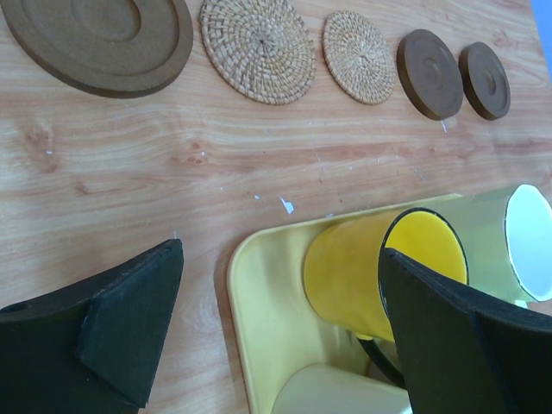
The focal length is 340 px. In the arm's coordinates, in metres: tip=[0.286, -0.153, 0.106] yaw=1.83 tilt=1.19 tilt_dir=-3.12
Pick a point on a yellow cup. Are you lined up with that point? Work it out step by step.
Yellow cup: at (340, 272)
Where the gripper would land, going straight down: (210, 266)
Offset right in the picture ≈ 0.074 m
Offset up in the picture ≈ -0.003 m
Picture right, in the arm's axes = (cos(yaw), sin(yaw)) = (cos(1.83), sin(1.83)) = (-0.256, 0.967)
Picture up, in the arm's axes = (-sin(yaw), cos(yaw)) = (-0.967, -0.256)
Move = offset right × picture right + offset up × picture up = 0.074 × (-0.256, 0.967) + (-0.003) × (-0.967, -0.256) = (-0.016, 0.072) m
Goal = tip + move = (0.286, -0.153) + (-0.016, 0.072) = (0.270, -0.081) m
Distance to move = √((-0.016)² + 0.072²) = 0.074 m
Lined up (within 0.02 m)? 0.074 ≥ 0.02, so no
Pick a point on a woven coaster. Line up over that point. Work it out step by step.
Woven coaster: at (260, 47)
Where the gripper would land, going straight down: (210, 266)
Offset right in the picture ≈ 0.023 m
Offset up in the picture ≈ 0.178 m
Picture right, in the arm's axes = (cos(yaw), sin(yaw)) = (cos(1.83), sin(1.83)) = (-0.256, 0.967)
Picture up, in the arm's axes = (-sin(yaw), cos(yaw)) = (-0.967, -0.256)
Move = offset right × picture right + offset up × picture up = 0.023 × (-0.256, 0.967) + 0.178 × (-0.967, -0.256) = (-0.178, -0.023) m
Goal = tip + move = (0.286, -0.153) + (-0.178, -0.023) = (0.108, -0.176) m
Distance to move = √((-0.178)² + (-0.023)²) = 0.179 m
Lined up before the move (within 0.02 m)? 0.179 ≥ 0.02, so no
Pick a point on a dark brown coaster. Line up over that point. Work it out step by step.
Dark brown coaster: at (109, 47)
Where the gripper would land, going straight down: (210, 266)
Offset right in the picture ≈ -0.081 m
Offset up in the picture ≈ 0.130 m
Picture right, in the arm's axes = (cos(yaw), sin(yaw)) = (cos(1.83), sin(1.83)) = (-0.256, 0.967)
Picture up, in the arm's axes = (-sin(yaw), cos(yaw)) = (-0.967, -0.256)
Move = offset right × picture right + offset up × picture up = -0.081 × (-0.256, 0.967) + 0.130 × (-0.967, -0.256) = (-0.105, -0.112) m
Goal = tip + move = (0.286, -0.153) + (-0.105, -0.112) = (0.181, -0.265) m
Distance to move = √((-0.105)² + (-0.112)²) = 0.154 m
Lined up before the move (within 0.02 m)? 0.154 ≥ 0.02, so no
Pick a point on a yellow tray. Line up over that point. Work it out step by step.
Yellow tray: at (285, 338)
Where the gripper would land, going straight down: (210, 266)
Offset right in the picture ≈ 0.060 m
Offset up in the picture ≈ -0.049 m
Picture right, in the arm's axes = (cos(yaw), sin(yaw)) = (cos(1.83), sin(1.83)) = (-0.256, 0.967)
Picture up, in the arm's axes = (-sin(yaw), cos(yaw)) = (-0.967, -0.256)
Move = offset right × picture right + offset up × picture up = 0.060 × (-0.256, 0.967) + (-0.049) × (-0.967, -0.256) = (0.032, 0.071) m
Goal = tip + move = (0.286, -0.153) + (0.032, 0.071) = (0.318, -0.082) m
Distance to move = √(0.032² + 0.071²) = 0.078 m
Lined up before the move (within 0.02 m)? 0.078 ≥ 0.02, so no
